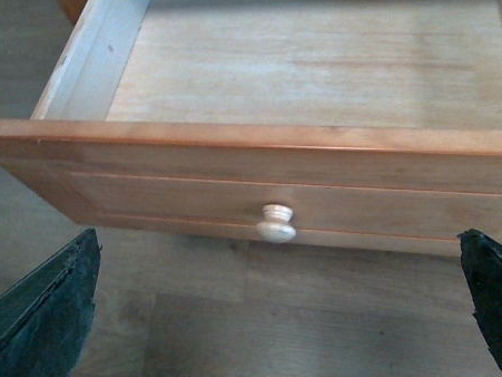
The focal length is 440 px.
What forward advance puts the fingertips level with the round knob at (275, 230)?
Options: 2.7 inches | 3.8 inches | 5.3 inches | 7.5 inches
5.3 inches
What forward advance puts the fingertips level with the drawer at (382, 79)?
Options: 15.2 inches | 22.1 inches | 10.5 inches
10.5 inches
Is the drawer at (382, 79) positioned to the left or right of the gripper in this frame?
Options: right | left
right
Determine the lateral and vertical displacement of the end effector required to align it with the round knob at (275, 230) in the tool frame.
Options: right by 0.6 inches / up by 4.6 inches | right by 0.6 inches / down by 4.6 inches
right by 0.6 inches / down by 4.6 inches
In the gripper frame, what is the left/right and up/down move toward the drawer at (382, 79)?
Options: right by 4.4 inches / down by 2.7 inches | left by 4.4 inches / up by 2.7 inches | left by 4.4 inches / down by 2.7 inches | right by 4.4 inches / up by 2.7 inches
right by 4.4 inches / down by 2.7 inches
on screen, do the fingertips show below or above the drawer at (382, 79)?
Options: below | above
below
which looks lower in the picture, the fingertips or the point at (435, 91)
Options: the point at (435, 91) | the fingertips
the fingertips
